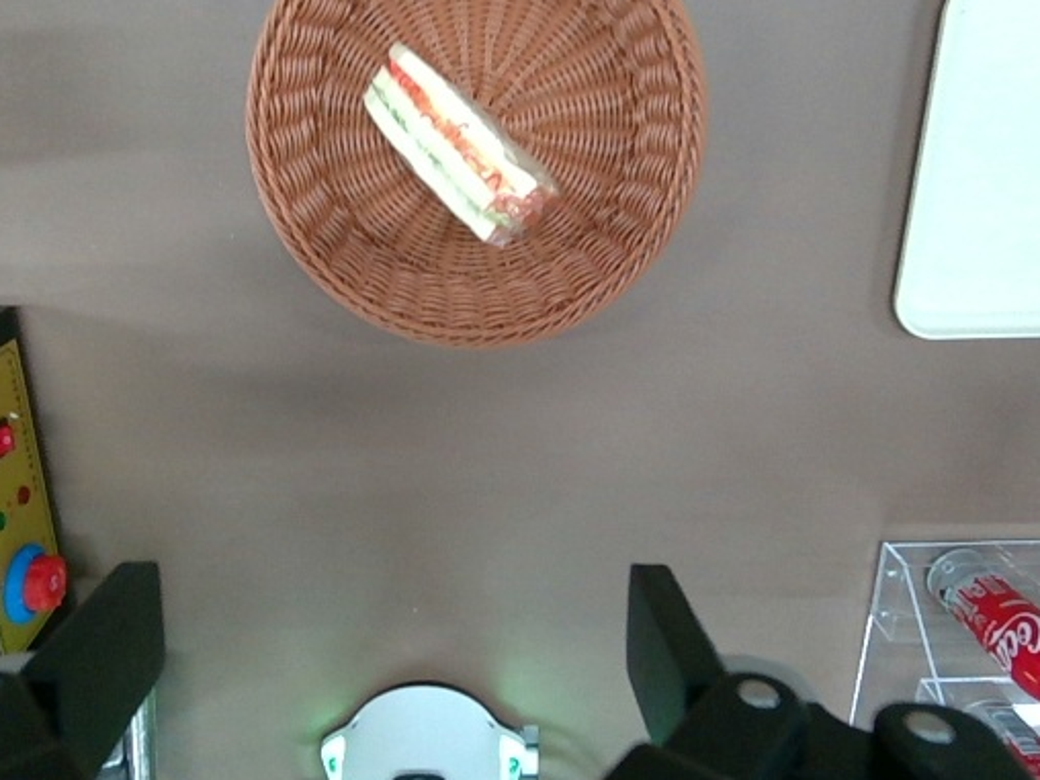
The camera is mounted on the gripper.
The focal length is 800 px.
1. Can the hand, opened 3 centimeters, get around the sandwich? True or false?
false
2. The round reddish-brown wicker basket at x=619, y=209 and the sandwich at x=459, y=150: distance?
14.6 centimeters
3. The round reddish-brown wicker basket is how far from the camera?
56.3 centimeters
